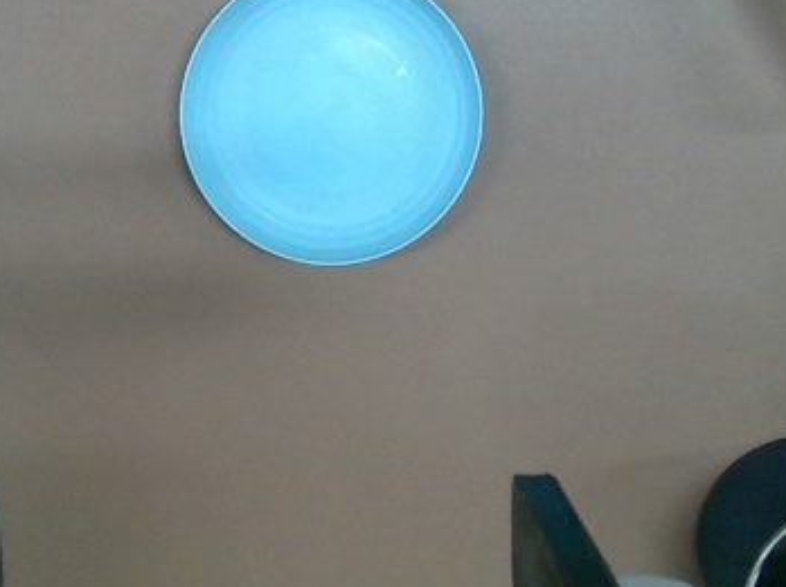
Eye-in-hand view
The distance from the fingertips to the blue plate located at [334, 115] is 442 millimeters.
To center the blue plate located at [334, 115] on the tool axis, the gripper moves 27 millimeters right and 48 millimeters up.
